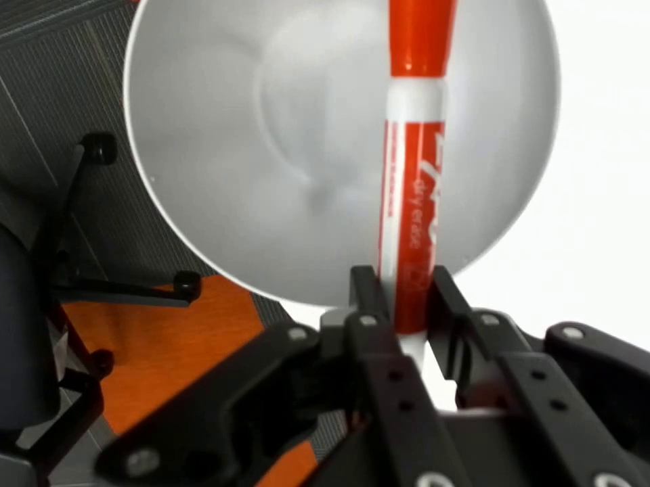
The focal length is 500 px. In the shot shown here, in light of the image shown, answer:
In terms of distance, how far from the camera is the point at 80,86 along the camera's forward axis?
3.264ft

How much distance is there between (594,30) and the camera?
0.766 feet

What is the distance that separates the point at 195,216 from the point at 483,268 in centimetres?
17.3

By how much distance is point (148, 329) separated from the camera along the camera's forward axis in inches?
53.20

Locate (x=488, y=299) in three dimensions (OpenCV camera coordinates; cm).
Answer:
(10.1, 3.5, 31.2)

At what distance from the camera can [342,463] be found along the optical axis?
8.4 centimetres

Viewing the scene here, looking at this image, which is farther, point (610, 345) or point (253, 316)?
point (253, 316)

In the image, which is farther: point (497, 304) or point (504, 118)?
point (497, 304)

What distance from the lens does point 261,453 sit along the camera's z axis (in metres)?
0.11

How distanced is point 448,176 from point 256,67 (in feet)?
0.36

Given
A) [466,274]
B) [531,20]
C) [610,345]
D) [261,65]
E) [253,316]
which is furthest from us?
[253,316]

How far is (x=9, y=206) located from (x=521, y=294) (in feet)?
4.00

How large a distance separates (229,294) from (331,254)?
3.397 ft

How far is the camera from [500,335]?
123 mm

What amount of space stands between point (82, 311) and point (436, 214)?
1.39 meters

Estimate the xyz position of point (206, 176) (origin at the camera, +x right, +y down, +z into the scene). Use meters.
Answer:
(-0.059, -0.034, 0.246)

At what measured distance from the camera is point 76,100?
1010 mm

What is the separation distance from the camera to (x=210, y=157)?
24.7 cm

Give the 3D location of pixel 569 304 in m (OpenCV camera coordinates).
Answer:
(0.146, 0.036, 0.304)

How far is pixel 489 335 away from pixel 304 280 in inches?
5.47

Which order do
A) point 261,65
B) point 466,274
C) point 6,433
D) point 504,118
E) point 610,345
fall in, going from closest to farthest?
1. point 610,345
2. point 504,118
3. point 261,65
4. point 466,274
5. point 6,433

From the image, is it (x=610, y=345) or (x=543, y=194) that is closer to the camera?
(x=610, y=345)

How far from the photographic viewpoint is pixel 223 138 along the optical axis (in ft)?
0.83
